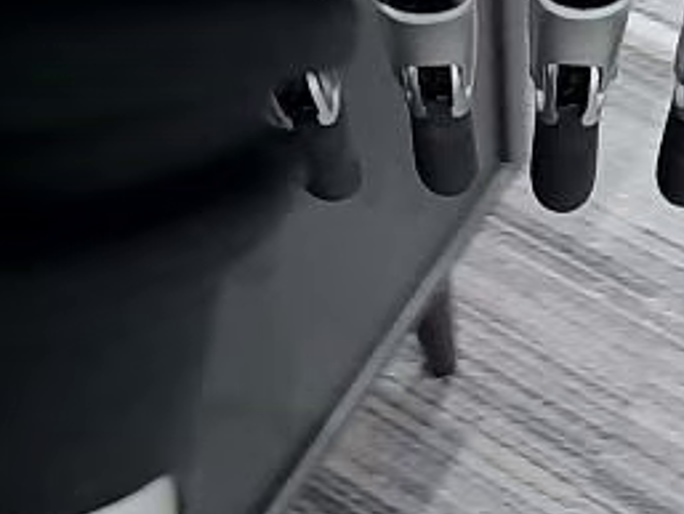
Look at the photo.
How much distance separates the camera from point <477, 422>?
It's 22.2 in away.
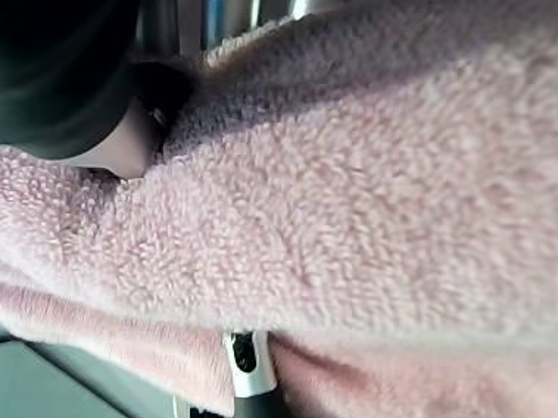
How much distance separates the camera from point <504, 192>?
It's 3.9 in away.
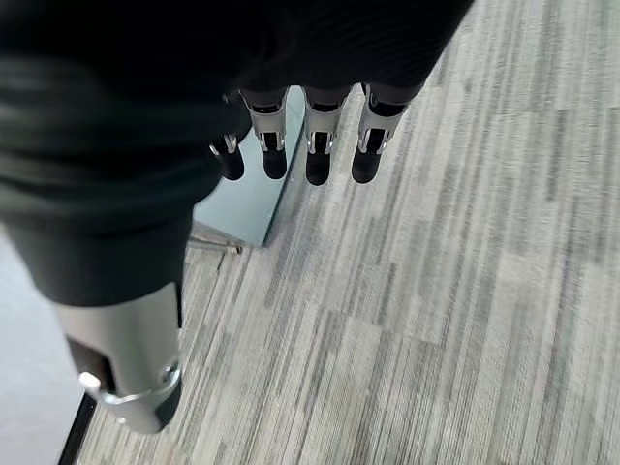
How much distance separates the camera from point <489, 131>?
It's 24.9 in away.
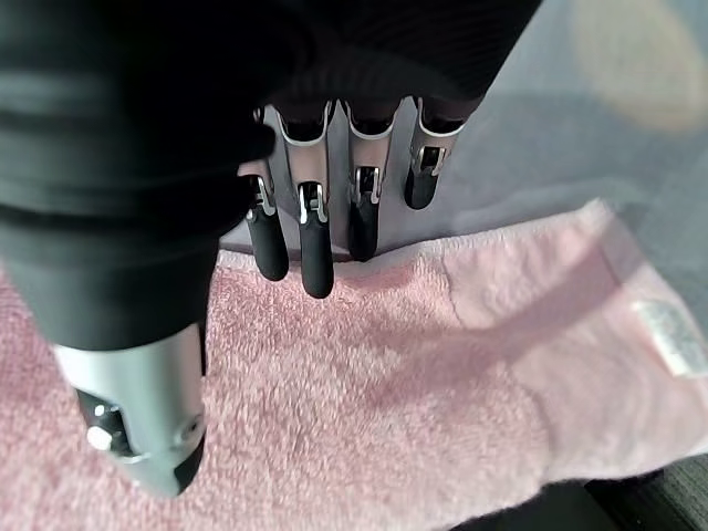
How much distance separates the camera from point <409, 318>?
It's 6.3 in away.
